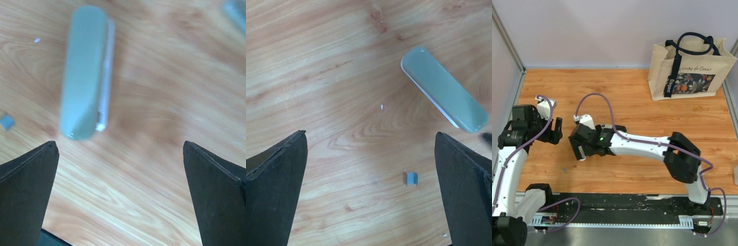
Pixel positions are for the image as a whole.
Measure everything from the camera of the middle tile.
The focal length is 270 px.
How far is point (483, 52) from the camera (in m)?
0.306
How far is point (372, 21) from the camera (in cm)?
29.8
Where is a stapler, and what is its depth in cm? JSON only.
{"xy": [443, 97], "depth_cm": 26.2}
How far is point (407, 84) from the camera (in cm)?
30.7
